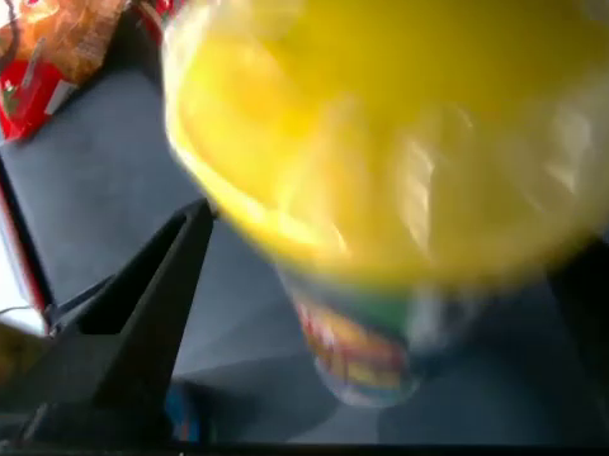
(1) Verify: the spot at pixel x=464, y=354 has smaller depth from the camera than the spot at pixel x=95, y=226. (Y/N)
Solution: Y.
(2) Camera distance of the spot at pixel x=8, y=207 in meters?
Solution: The spot at pixel x=8, y=207 is at a depth of 0.321 metres.
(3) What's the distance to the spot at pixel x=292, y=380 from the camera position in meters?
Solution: By my estimate, the spot at pixel x=292, y=380 is 0.232 metres from the camera.
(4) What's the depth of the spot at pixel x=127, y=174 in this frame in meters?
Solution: In this image, the depth of the spot at pixel x=127, y=174 is roughly 0.320 metres.
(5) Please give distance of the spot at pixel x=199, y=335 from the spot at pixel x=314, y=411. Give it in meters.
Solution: The actual distance between the spot at pixel x=199, y=335 and the spot at pixel x=314, y=411 is close to 0.080 metres.
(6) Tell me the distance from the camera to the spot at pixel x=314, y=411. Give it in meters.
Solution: The distance from the camera to the spot at pixel x=314, y=411 is 0.223 metres.
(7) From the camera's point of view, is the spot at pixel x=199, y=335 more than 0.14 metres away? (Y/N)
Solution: Y.
